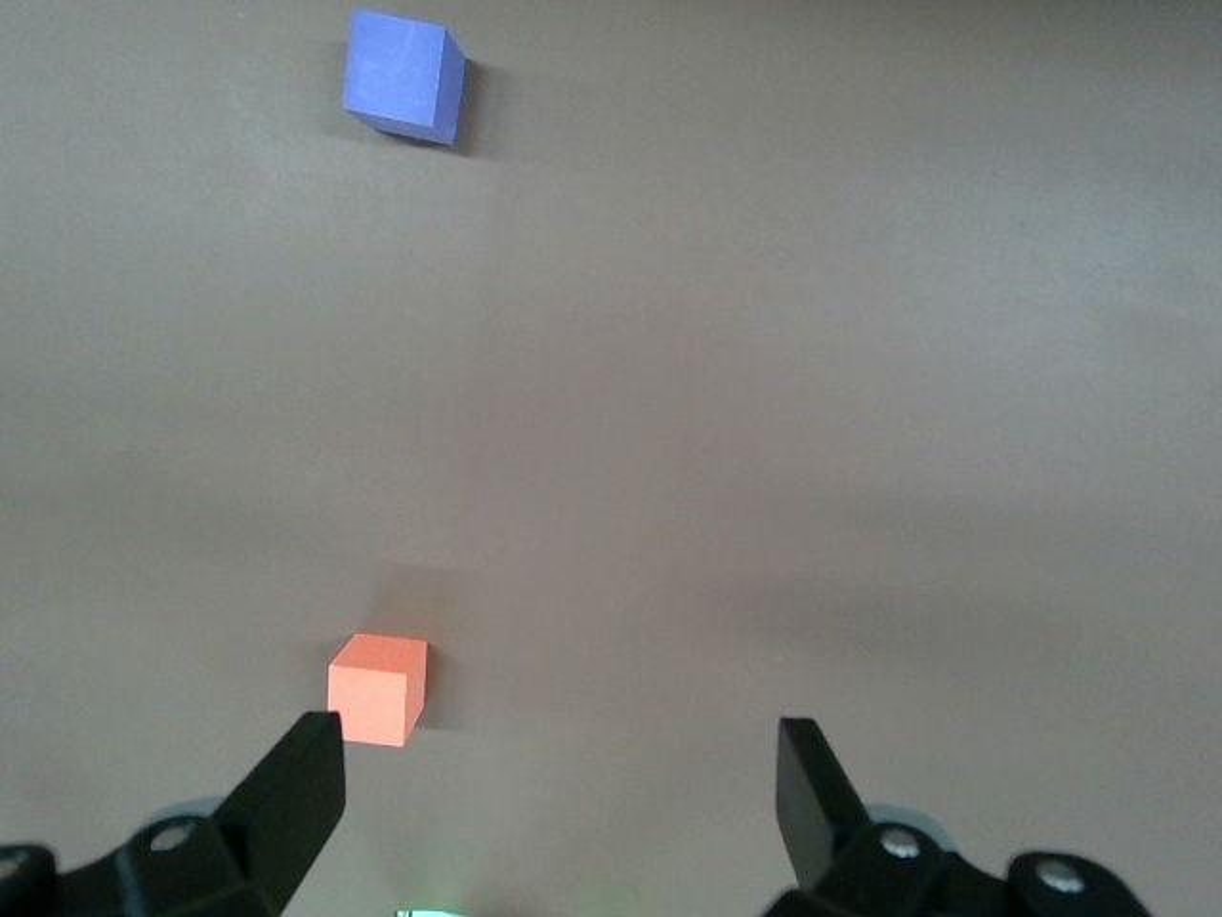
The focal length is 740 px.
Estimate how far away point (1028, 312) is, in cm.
55.5
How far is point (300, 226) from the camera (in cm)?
54.6
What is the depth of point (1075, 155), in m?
0.532
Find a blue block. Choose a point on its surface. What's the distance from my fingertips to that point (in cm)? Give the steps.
Where the fingertips would meet: at (567, 730), depth ~ 16.4 cm
Blue block: at (405, 62), depth ~ 46.8 cm
Ahead = object depth - fingertip depth = 46.8 - 16.4 = 30.4 cm
Right of the fingertips ~ -12.3 cm
Down from the fingertips ~ -31.4 cm
Straight-line distance = sqrt(ahead**2 + right**2 + down**2) = sqrt(30.4**2 + (-12.3)**2 + (-31.4)**2) = 45.4 cm
